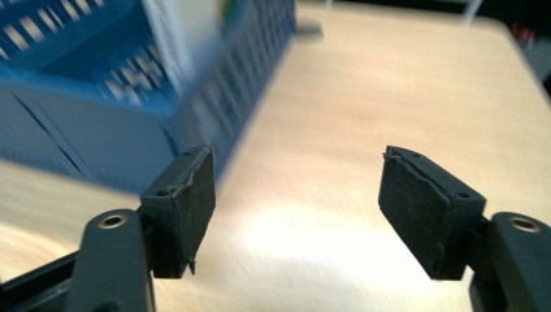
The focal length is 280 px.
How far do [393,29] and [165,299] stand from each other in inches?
14.74

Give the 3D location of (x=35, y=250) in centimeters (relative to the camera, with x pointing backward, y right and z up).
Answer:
(-16.9, -14.4, -5.6)

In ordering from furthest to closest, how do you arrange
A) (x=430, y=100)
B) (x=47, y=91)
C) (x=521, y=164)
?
1. (x=430, y=100)
2. (x=521, y=164)
3. (x=47, y=91)

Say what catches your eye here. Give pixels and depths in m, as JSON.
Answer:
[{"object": "blue slotted file rack", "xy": [98, 98], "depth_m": 0.121}]

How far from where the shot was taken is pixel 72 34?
245 millimetres

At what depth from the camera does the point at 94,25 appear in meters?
0.263

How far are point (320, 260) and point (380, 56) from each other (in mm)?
243

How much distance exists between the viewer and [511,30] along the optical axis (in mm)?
1655

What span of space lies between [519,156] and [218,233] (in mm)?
234

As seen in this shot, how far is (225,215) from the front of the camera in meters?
0.184

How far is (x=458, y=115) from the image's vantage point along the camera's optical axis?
0.250 meters

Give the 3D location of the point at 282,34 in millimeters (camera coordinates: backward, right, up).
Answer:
(-290, 9, 126)

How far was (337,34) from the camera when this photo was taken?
0.342 meters

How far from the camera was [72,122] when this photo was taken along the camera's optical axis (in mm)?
143

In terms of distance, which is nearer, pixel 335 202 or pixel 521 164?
pixel 335 202

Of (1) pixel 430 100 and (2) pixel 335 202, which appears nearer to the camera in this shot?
(2) pixel 335 202

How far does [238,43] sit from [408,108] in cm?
16.4

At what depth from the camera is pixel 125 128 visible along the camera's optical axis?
0.134m
